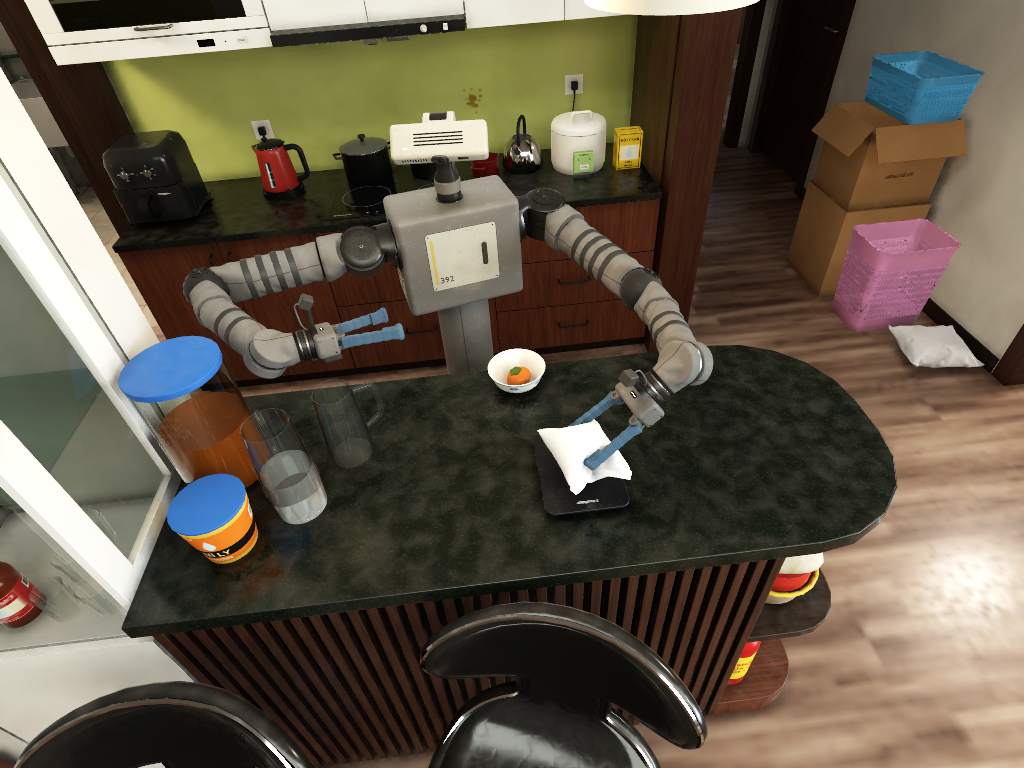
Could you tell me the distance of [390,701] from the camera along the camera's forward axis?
1.493 meters

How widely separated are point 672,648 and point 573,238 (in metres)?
1.041

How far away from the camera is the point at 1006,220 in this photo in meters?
2.596

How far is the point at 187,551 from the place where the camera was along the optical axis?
1.161 m

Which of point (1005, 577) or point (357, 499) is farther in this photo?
point (1005, 577)

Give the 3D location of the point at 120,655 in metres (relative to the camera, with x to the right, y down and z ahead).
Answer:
(-0.777, 0.539, 1.171)

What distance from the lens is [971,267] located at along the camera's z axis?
9.208 feet

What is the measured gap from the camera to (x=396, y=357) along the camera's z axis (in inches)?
114.44

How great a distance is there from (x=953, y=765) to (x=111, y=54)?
139.21 inches

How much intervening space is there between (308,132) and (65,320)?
6.640 ft

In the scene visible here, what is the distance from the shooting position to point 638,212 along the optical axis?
252.0cm

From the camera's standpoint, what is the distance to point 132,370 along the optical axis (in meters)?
1.112

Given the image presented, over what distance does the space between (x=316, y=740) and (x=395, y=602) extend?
802 mm

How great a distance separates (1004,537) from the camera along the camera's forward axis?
83.73 inches

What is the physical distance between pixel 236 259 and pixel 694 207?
1.939 m

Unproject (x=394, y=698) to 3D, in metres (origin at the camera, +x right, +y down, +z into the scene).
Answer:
(-0.287, 0.768, 1.440)

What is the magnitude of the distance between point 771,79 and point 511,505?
4.571 meters

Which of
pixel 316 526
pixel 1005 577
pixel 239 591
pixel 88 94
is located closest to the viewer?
pixel 239 591

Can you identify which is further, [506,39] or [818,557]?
[506,39]

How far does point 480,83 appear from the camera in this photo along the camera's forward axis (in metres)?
2.656

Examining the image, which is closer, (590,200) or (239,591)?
(239,591)

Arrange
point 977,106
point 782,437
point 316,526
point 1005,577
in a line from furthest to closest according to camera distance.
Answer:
point 977,106
point 1005,577
point 782,437
point 316,526

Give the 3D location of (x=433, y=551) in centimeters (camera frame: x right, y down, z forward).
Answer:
(-15.0, 32.1, 112.9)
